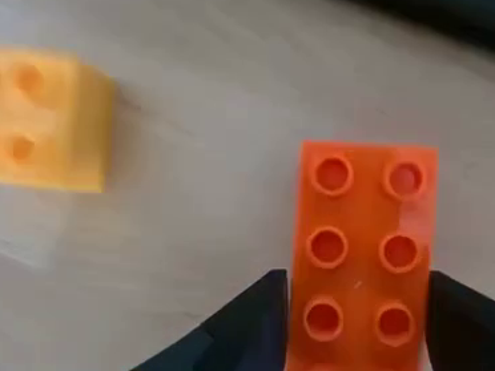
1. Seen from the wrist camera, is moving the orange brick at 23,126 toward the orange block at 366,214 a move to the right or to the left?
right
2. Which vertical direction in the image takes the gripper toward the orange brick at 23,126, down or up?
up
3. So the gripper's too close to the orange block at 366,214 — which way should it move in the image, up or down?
down
